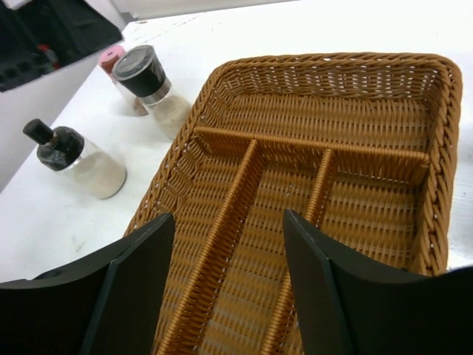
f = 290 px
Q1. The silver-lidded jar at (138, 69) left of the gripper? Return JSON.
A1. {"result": true}

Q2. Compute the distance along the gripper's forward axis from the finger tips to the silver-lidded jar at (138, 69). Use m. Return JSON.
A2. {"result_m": 0.248}

